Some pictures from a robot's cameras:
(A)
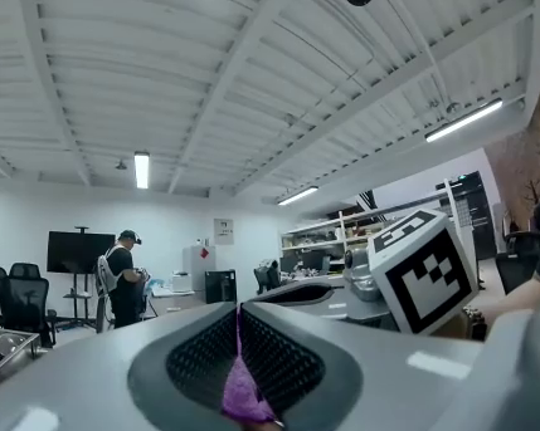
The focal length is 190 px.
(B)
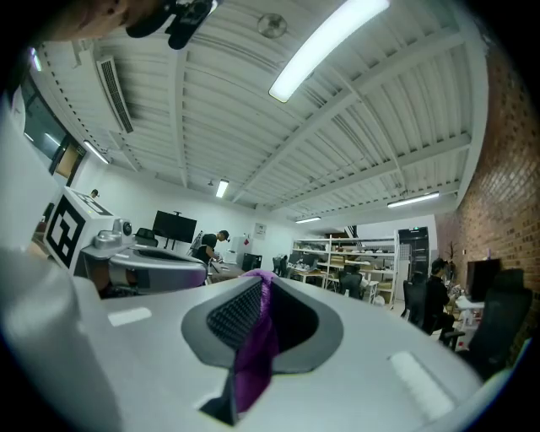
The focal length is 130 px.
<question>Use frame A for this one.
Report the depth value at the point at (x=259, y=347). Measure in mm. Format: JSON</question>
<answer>{"result_mm": 86}</answer>
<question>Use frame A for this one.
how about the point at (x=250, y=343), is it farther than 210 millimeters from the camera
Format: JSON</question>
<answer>{"result": false}</answer>
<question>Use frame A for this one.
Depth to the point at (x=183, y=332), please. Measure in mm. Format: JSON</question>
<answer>{"result_mm": 64}</answer>
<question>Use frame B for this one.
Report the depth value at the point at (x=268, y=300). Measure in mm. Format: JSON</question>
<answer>{"result_mm": 97}</answer>
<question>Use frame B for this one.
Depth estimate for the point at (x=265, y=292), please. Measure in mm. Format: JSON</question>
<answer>{"result_mm": 98}</answer>
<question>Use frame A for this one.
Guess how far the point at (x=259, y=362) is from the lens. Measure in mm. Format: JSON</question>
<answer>{"result_mm": 84}</answer>
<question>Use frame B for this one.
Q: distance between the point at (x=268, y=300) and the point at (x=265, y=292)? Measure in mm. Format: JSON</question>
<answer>{"result_mm": 8}</answer>
